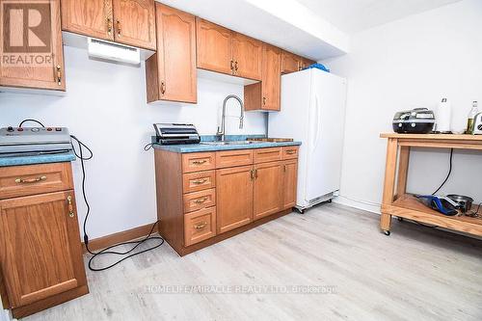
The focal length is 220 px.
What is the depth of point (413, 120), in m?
1.96
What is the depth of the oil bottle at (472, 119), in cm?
191.6
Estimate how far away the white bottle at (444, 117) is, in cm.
204.3
